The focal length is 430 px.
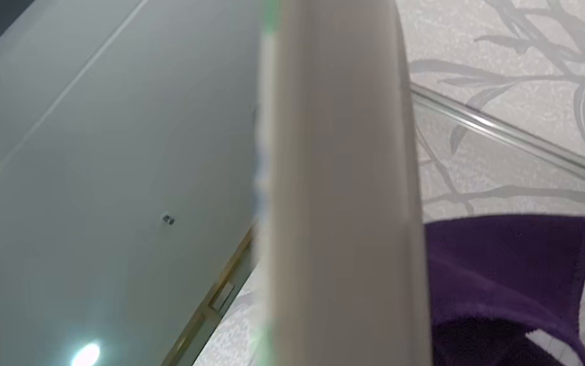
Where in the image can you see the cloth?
[519,318]

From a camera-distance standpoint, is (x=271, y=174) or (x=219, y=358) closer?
(x=271, y=174)

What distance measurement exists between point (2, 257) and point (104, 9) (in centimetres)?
88.1

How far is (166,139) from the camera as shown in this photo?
6.921 feet

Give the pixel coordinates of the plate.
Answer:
[345, 185]

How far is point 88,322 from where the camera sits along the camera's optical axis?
2.23 meters

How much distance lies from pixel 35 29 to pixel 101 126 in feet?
1.27

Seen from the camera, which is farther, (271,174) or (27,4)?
(27,4)

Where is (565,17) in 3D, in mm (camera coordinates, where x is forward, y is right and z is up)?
(542, 388, 223)

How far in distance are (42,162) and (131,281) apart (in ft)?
2.47

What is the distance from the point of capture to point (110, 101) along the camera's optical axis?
6.072 ft

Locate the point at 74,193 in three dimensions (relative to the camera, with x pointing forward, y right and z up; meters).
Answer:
(1.914, -0.789, -0.034)

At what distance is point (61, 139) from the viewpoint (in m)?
1.78

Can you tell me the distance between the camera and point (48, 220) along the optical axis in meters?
1.88

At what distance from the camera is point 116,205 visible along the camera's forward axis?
6.786 ft

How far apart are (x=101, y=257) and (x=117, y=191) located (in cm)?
28.6

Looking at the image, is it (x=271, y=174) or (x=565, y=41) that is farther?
(x=565, y=41)

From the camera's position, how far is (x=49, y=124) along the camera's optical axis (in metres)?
1.74

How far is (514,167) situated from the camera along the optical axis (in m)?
0.83
